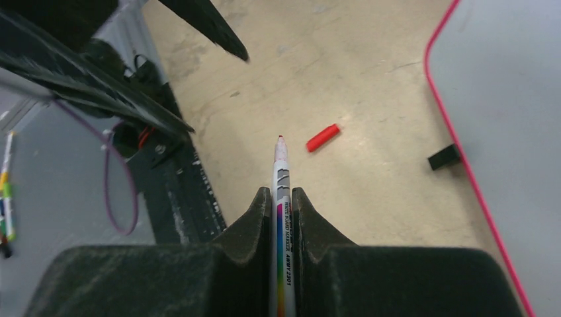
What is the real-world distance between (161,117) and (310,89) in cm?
24.8

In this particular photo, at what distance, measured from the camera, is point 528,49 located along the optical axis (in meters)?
0.169

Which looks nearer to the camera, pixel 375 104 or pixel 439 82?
pixel 439 82

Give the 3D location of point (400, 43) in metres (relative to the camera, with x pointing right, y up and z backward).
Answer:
(0.126, 0.130, -0.314)

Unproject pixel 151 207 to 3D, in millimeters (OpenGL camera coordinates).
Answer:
(-197, -66, -416)

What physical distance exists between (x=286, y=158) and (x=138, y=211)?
344 millimetres

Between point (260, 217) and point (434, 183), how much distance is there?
0.718ft

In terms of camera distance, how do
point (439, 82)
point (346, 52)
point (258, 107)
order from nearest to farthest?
point (439, 82) < point (346, 52) < point (258, 107)

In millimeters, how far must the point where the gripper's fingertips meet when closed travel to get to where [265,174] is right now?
204

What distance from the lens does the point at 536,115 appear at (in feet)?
0.560

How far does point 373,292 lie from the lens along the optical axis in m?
0.031

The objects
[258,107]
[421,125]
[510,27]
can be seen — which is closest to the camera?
[510,27]

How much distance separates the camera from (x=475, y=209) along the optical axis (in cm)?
24.8

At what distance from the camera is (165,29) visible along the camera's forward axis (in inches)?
20.43

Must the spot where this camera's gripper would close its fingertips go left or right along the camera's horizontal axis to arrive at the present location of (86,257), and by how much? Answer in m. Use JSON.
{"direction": "left", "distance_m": 0.021}

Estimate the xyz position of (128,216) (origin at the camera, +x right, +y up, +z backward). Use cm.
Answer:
(-24.1, -8.3, -43.4)

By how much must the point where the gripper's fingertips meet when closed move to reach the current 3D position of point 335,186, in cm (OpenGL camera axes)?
(5.4, 0.0, -16.0)

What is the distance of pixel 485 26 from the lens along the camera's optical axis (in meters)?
0.197

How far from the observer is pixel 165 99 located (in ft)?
1.517

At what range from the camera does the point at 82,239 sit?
0.470m

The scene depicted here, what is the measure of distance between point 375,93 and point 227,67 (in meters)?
0.225

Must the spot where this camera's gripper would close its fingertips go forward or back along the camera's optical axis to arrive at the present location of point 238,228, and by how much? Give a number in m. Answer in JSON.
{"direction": "back", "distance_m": 0.052}

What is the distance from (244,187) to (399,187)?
7.13 inches

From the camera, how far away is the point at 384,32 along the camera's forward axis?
1.069 feet

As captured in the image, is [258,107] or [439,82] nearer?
[439,82]

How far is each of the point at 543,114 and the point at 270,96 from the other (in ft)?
0.910
